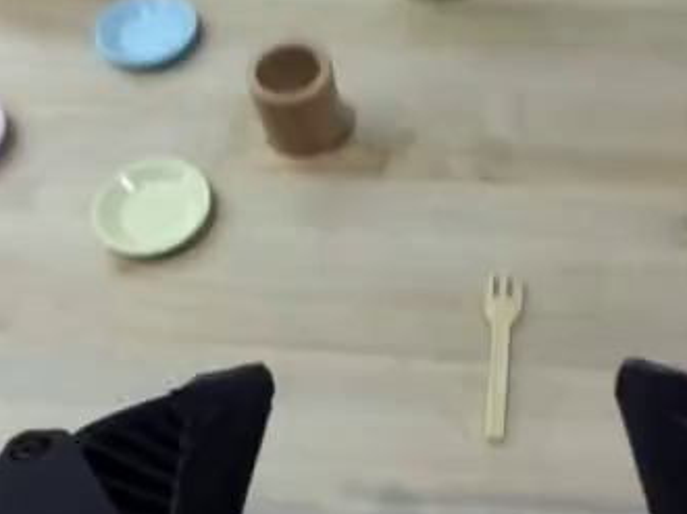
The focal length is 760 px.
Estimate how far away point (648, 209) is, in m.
0.512
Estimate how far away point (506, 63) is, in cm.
57.7
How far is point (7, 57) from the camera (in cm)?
59.7
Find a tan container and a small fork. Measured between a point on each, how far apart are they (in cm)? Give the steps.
Tan container: pixel (307, 117), depth ≈ 50.8 cm
Small fork: pixel (504, 286), depth ≈ 48.5 cm
Offset across the image ≈ 17.3 cm
Depth offset = 50.8 - 48.5 = 2.3 cm
Straight-line distance = √(offset across the image² + depth offset²) = √(17.3² + 2.3²) = 17.5 cm
